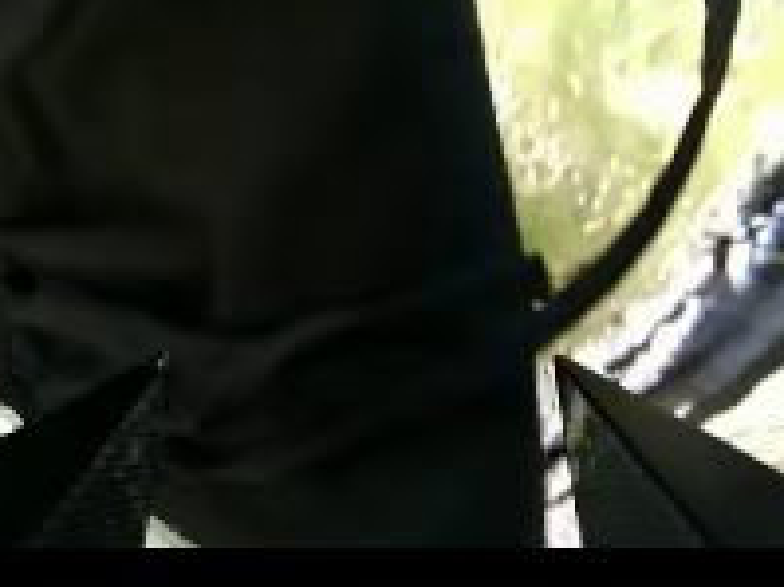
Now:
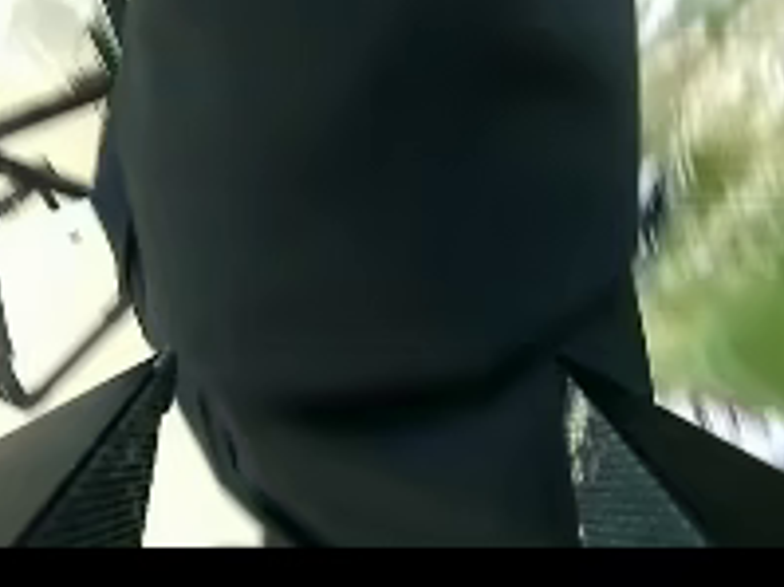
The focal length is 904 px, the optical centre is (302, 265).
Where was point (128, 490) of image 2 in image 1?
on the gripper
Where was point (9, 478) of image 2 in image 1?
on the gripper
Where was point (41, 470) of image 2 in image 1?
on the gripper
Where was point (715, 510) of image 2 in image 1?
on the gripper
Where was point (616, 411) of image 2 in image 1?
on the gripper
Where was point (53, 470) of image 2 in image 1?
on the gripper
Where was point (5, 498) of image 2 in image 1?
on the gripper
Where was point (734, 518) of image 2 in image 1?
on the gripper
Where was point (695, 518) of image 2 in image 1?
on the gripper
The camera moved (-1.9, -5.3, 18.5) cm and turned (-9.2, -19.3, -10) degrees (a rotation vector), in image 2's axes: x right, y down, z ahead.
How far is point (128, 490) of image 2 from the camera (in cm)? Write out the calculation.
In image 1: it moves with the camera, so can't triangulate
Depth ≈ 15.6 cm
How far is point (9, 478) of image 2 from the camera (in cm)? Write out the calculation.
In image 1: it moves with the camera, so can't triangulate
Depth ≈ 11.9 cm
